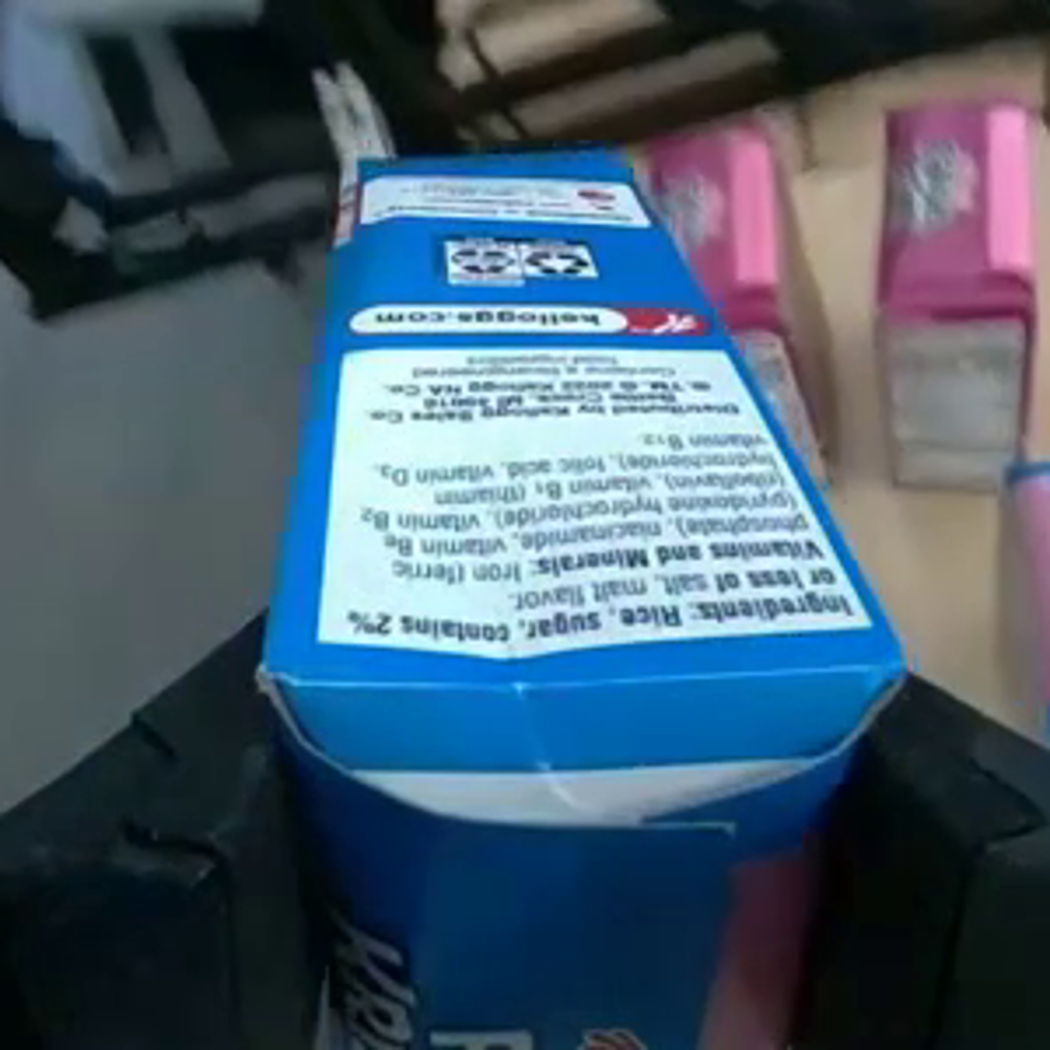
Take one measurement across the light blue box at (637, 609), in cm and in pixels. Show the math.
Physical size ≈ 4.2 cm
Edge pixels: (271, 609), (883, 609)
Apparent size = 883 - 271 = 612 px
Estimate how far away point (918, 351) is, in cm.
32.6
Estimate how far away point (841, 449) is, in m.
0.43
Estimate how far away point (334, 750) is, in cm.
7.3
